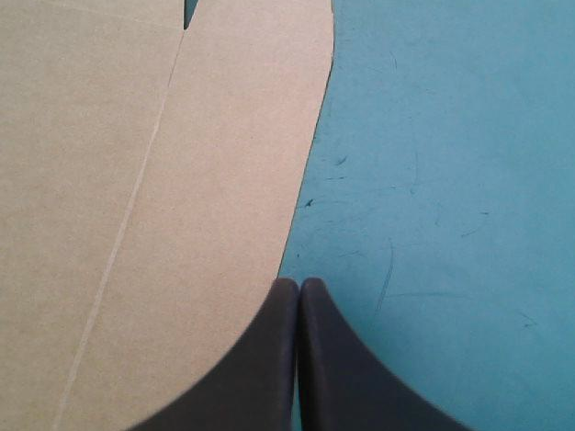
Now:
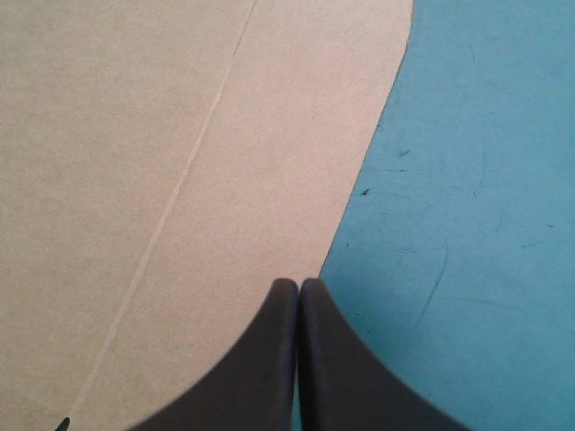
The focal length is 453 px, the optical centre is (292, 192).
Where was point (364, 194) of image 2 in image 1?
[308, 205]
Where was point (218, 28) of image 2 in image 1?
[149, 62]
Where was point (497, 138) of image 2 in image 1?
[426, 136]
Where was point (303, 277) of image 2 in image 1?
[258, 294]
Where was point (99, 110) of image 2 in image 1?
[39, 155]
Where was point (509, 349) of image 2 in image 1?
[462, 337]
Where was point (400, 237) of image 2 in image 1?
[347, 242]
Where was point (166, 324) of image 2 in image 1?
[127, 360]
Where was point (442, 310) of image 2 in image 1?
[394, 307]
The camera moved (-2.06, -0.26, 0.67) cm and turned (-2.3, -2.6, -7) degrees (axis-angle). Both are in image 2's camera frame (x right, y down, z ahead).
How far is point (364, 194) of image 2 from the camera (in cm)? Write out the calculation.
In image 1: (308, 205)
Lens distortion: small
Corrected for the turn = (308, 205) rotated by (2.3, 2.6, 7) degrees = (328, 190)
Disparity in x = 328 - 364 = -36 px
Pixels from centre = 328 - 292 = 36 px
Depth = (focal length × move right - pixels from centre × move ahead) / disparity = (453 × (-2.06) - 36 × 0.67) / (-36) = (-933.18 - 24.12) / (-36) = -957.3 / (-36) = 26.6 cm
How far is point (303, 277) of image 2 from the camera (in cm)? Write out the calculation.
In image 1: (258, 294)
Lens distortion: small
Corrected for the turn = (258, 294) rotated by (2.3, 2.6, 7) degrees = (268, 271)
Disparity in x = 268 - 303 = -35 px
Pixels from centre = 268 - 292 = -24 px
Depth = (focal length × move right - pixels from centre × move ahead) / disparity = (453 × (-2.06) - (-24) × 0.67) / (-35) = (-933.18 - (-16.08)) / (-35) = -917.1 / (-35) = 26.2 cm
